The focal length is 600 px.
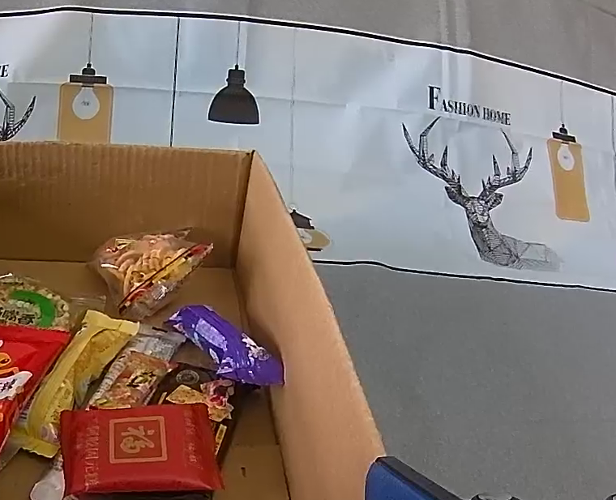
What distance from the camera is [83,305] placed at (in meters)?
0.411

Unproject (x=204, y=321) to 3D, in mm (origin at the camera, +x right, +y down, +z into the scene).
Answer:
(-63, 43, 365)

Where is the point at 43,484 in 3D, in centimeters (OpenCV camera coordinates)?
(-12.9, 11.7, 26.5)

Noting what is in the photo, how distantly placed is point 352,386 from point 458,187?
534mm

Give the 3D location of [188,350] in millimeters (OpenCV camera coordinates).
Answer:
(-76, 64, 378)

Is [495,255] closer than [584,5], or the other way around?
[495,255]

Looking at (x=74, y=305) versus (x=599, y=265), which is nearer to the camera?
(x=74, y=305)

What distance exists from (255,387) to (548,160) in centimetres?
57.3

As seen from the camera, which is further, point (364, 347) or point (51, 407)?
point (364, 347)

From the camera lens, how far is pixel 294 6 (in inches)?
26.43

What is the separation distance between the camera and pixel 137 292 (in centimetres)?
39.1

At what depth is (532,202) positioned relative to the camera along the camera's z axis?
74.4cm

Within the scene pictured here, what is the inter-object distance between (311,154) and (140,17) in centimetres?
24.8

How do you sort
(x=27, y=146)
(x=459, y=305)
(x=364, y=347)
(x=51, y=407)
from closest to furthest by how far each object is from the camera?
(x=51, y=407), (x=27, y=146), (x=364, y=347), (x=459, y=305)

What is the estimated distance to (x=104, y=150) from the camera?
0.423 meters

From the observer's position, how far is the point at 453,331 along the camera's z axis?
0.516 m

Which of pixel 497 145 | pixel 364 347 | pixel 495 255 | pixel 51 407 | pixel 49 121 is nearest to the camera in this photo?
pixel 51 407

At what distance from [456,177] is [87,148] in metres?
0.461

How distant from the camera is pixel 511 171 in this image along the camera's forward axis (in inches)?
29.44

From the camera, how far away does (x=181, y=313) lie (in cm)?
39.6

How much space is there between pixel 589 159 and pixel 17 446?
0.785m

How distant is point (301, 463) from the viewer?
0.946ft

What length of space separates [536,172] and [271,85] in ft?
1.175
